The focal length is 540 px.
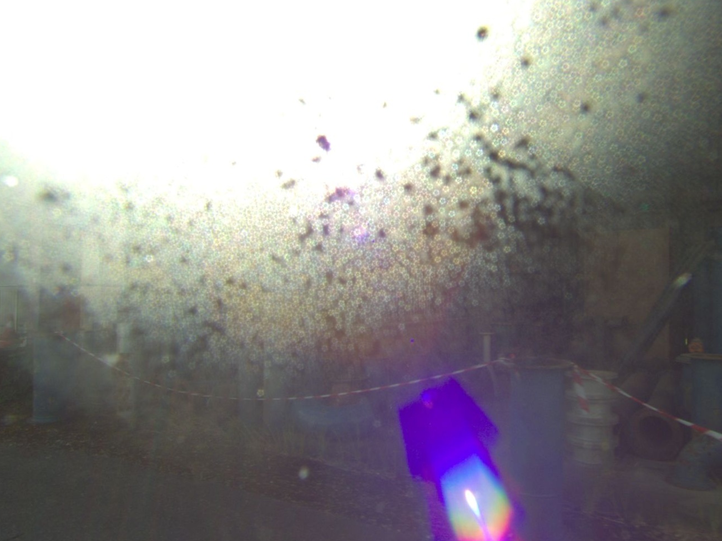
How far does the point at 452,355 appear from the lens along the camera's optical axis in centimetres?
808

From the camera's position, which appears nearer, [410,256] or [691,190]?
[691,190]

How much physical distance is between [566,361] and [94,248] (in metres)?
10.2

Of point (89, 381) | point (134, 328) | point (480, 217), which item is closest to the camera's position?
point (134, 328)

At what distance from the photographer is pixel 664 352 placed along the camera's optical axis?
395 inches

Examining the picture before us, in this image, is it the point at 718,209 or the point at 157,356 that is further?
the point at 718,209

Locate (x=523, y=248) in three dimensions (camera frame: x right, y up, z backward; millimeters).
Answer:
(5568, 724, -18459)

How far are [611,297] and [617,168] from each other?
4078mm

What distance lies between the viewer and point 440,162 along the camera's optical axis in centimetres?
1395

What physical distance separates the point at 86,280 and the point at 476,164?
9.03 metres

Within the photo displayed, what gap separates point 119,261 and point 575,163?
34.2 feet

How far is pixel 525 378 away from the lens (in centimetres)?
877

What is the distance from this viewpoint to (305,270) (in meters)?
6.18

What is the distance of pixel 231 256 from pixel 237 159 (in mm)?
3831

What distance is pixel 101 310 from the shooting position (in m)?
7.61

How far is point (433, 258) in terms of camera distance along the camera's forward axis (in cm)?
2030

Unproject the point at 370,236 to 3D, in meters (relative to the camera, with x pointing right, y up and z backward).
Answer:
(0.40, 1.31, -21.88)

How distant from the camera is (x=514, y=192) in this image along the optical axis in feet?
51.6

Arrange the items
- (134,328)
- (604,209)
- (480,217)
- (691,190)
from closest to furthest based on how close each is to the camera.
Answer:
(134,328) < (691,190) < (604,209) < (480,217)

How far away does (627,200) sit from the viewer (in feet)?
52.0

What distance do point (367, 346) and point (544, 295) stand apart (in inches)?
507

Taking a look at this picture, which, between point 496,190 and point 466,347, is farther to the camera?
point 496,190

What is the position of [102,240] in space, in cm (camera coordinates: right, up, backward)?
(-488, 54, -1056)
